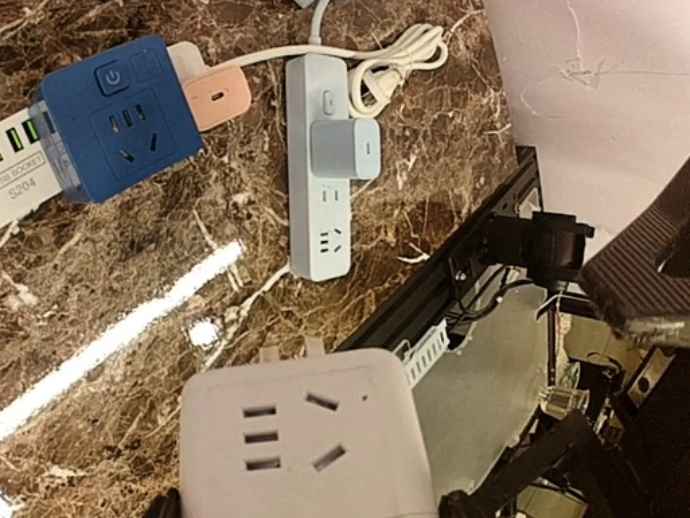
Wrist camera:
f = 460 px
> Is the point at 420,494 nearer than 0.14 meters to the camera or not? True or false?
True
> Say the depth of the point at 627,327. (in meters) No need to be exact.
It's roughly 0.06 meters from the lens.
